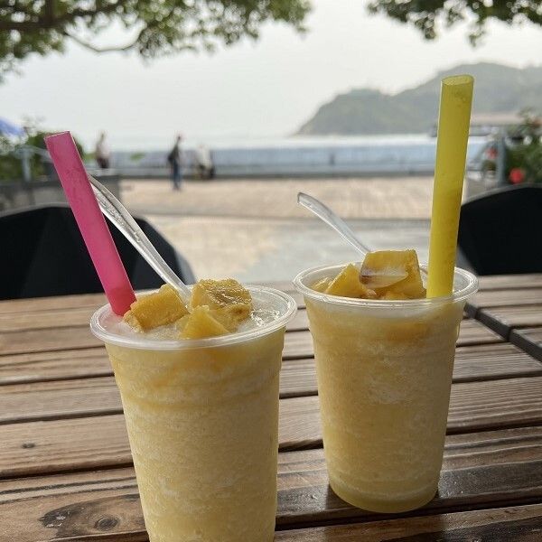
### How far does the camera sit from the plastic cup near (202, 425), in meters? Digits only.
0.399

### real length of the blended ice drink near (383, 377), in meters? Digits only.
0.130

### Estimate the camera's range to the yellow straw near (449, 182). Answer in meters. Digits only.
0.415

### How far apart are the clear plastic spoon near (136, 236) and the plastic cup near (202, 425) in real space, point to point, in meters? Digits only.
0.097

